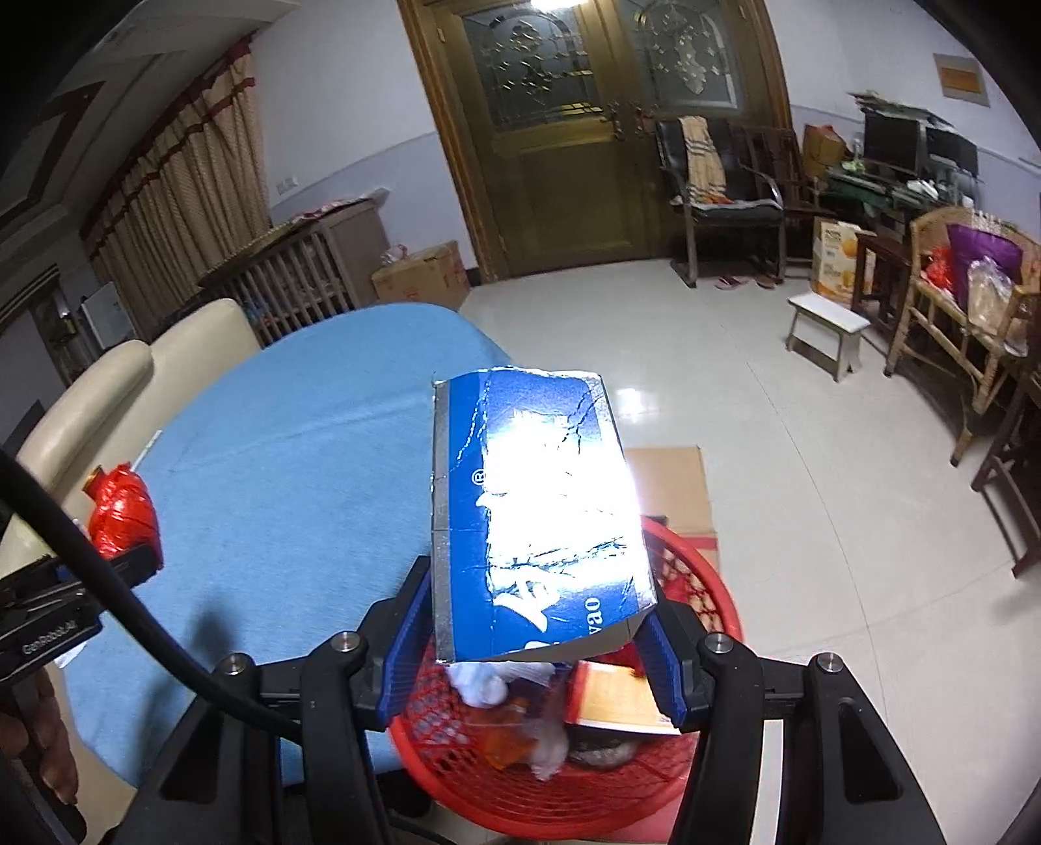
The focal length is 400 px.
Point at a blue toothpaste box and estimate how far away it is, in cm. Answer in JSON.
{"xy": [540, 556], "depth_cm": 9.3}
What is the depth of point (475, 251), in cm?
238.8
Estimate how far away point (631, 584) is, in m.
0.089
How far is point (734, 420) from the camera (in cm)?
112.4
